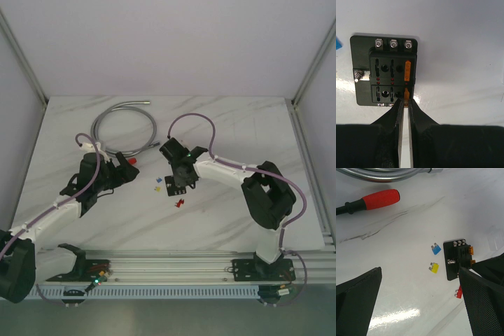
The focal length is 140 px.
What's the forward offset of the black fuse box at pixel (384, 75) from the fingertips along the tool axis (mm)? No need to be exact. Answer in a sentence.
The approach-axis offset between the TCP and the black fuse box at pixel (384, 75) is 17 millimeters.
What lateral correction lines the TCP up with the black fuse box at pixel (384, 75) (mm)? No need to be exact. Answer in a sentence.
The horizontal offset in the image from the tool tip to the black fuse box at pixel (384, 75) is 19 millimeters to the left.
